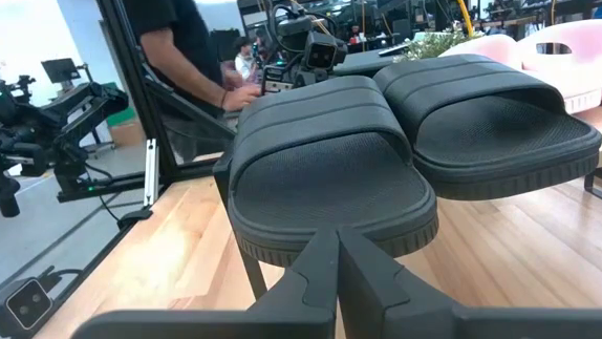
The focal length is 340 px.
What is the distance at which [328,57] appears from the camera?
1.889 ft

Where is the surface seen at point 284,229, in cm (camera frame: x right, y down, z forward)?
(-0.7, 2.7, 15.3)

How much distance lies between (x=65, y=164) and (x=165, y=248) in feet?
1.52

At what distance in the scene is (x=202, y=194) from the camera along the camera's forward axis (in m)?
0.71

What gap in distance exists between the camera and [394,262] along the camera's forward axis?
0.253 ft

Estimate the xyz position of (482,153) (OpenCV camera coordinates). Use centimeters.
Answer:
(9.5, -0.8, 17.5)

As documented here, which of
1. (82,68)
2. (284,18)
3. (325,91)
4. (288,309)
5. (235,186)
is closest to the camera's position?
(288,309)

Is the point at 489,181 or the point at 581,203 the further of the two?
the point at 581,203

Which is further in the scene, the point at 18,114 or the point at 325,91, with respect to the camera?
the point at 18,114

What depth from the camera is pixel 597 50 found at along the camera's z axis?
1.078 feet

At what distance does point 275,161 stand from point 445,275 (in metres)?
0.26

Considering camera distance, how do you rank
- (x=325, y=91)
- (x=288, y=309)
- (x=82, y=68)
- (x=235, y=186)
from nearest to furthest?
(x=288, y=309)
(x=235, y=186)
(x=325, y=91)
(x=82, y=68)

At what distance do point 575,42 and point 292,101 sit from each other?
318 mm

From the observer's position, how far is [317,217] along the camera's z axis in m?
0.16

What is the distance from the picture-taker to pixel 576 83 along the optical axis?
0.25 meters

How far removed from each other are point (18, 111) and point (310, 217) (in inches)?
31.34

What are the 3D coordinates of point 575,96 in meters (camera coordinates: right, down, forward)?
(0.207, -0.056, 0.253)

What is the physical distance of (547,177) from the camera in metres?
0.16

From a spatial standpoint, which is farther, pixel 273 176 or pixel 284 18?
pixel 284 18

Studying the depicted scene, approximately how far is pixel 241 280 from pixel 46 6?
5954mm

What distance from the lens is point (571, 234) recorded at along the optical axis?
365mm

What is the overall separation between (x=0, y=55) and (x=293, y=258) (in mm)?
5994

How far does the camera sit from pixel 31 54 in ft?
15.32
